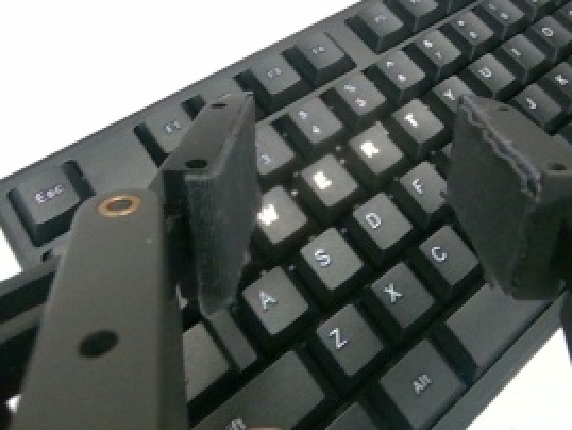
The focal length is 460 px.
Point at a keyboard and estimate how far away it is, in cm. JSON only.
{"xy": [368, 339], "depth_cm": 11.9}
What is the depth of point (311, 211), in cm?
13.7
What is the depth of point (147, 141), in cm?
14.1
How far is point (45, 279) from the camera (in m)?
0.07
